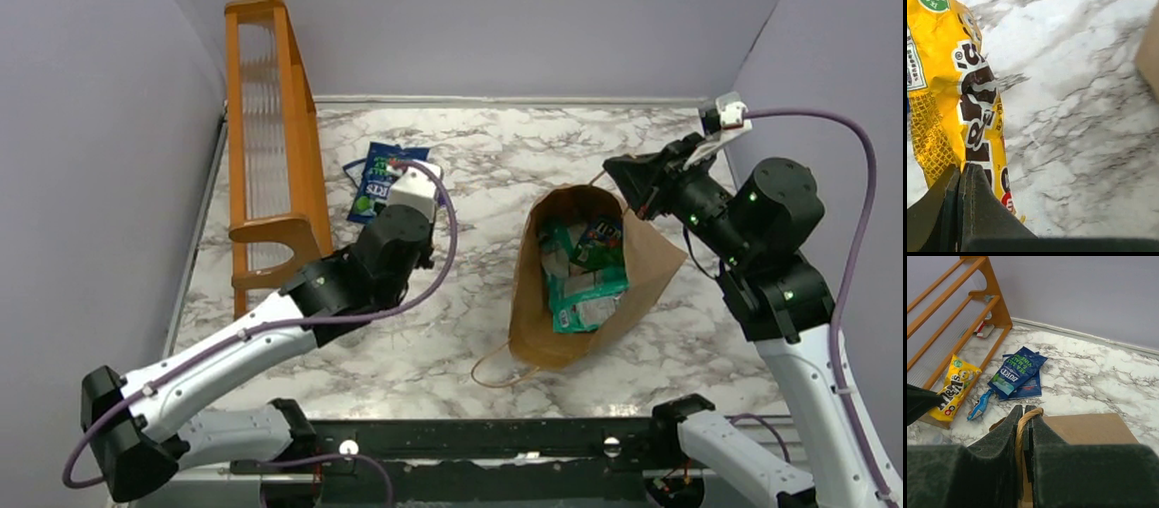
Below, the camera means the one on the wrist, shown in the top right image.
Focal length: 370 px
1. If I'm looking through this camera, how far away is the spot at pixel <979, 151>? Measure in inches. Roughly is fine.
6 in
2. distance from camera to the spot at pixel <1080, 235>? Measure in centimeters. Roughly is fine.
38 cm
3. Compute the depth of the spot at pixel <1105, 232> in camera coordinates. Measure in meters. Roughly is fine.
0.39 m
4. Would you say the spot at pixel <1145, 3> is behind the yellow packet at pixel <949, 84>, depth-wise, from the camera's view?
yes
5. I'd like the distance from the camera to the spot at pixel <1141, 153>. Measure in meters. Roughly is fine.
0.42 m
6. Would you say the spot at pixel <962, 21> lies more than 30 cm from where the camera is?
no
